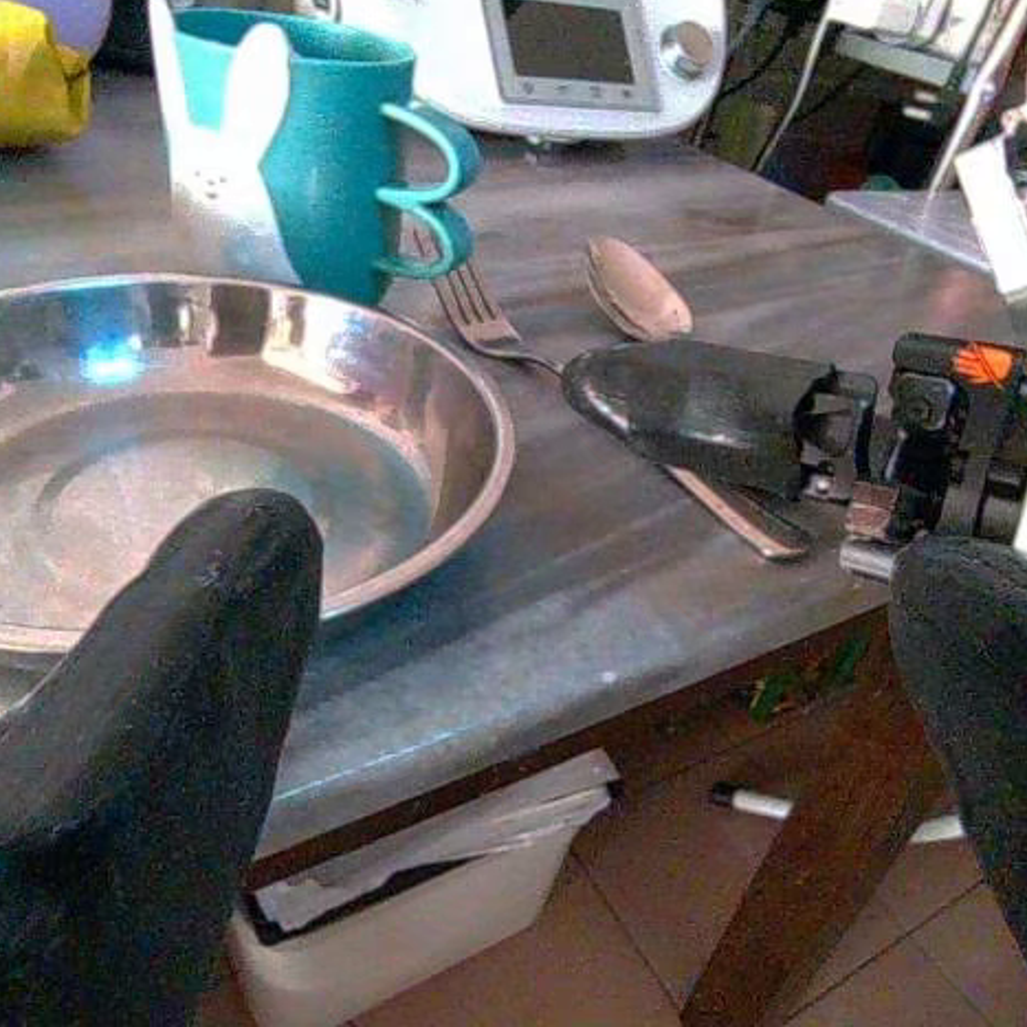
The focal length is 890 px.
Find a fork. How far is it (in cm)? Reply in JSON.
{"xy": [476, 313], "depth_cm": 34.4}
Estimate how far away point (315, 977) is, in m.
0.702
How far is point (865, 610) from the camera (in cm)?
25.2
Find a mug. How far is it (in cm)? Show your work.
Pixel: (284, 108)
Edges: (168, 136), (472, 181)
Size in pixels = sqrt((472 - 168)^2 + (181 - 136)^2) = 307 px
Actual size ≈ 9.3 cm
Distance from the camera = focal length * actual size / size in pixels = 890 * 9.3 / 307 = 27.0 cm
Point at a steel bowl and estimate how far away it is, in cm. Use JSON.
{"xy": [25, 434], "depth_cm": 22.6}
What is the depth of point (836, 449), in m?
0.187
